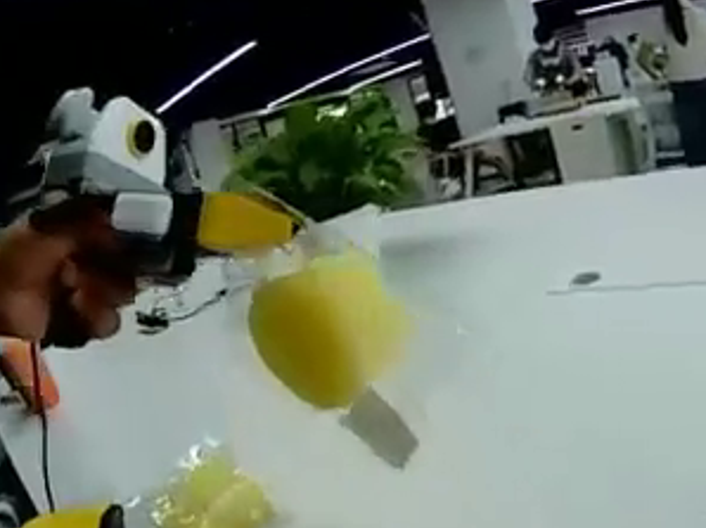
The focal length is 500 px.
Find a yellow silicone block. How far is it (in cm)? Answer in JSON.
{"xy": [328, 323], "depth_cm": 23.4}
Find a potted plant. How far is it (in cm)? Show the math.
Location: (337, 159)
Opposite edges: (238, 177), (414, 139)
Size in the image = √((414 − 238)² + (177 − 139)²) = 180 px
True size ≈ 31.5 cm
Distance from the camera = focal length × true size / size in the image = 500 × 31.5 / 180 = 87.5 cm
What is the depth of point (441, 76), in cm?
573.0
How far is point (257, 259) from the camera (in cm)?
24.9
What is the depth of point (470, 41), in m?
5.296
